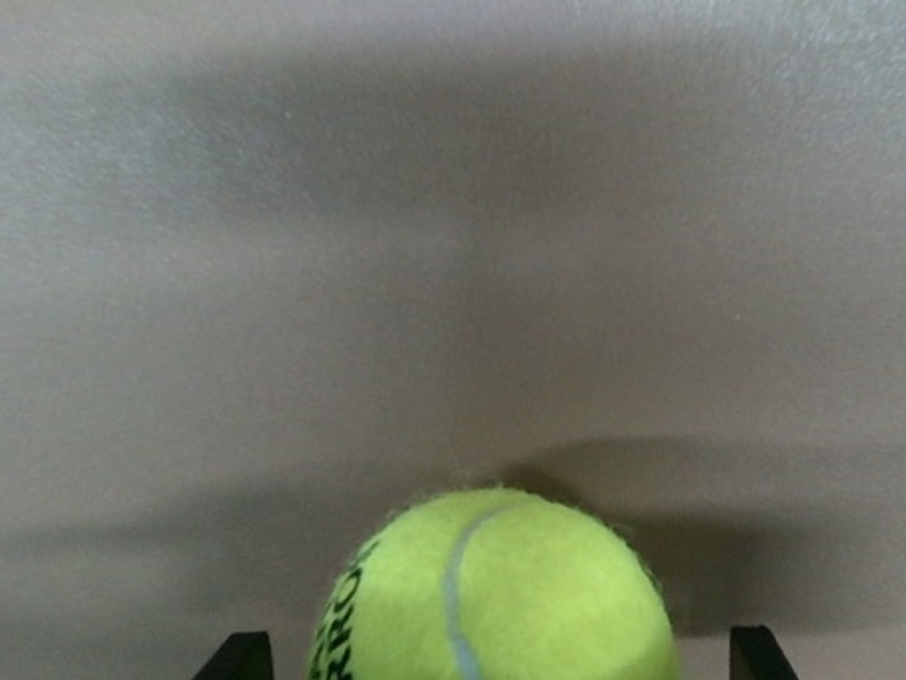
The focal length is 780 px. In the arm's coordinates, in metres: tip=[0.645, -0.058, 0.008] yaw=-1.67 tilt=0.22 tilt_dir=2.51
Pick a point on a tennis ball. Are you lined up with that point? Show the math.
Tennis ball: pixel (494, 668)
Where the gripper would land: (509, 618)
Offset right in the image ≈ 0.005 m
Offset up in the image ≈ 0.026 m (measured parallel to the ground, though from here the point appears below the landing spot)
Image right, in the arm's axes = (cos(yaw), sin(yaw)) = (cos(-1.67), sin(-1.67)) = (-0.099, -0.995)
Image up, in the arm's axes = (-sin(yaw), cos(yaw)) = (0.995, -0.099)
Move = offset right × image right + offset up × image up = 0.005 × (-0.099, -0.995) + 0.026 × (0.995, -0.099) = (0.025, -0.008) m
New position = tip + move = (0.645, -0.058) + (0.025, -0.008) = (0.670, -0.066) m
Distance to move = √(0.025² + (-0.008)²) = 0.026 m
Lined up (within 0.02 m)? 0.026 ≥ 0.02, so no
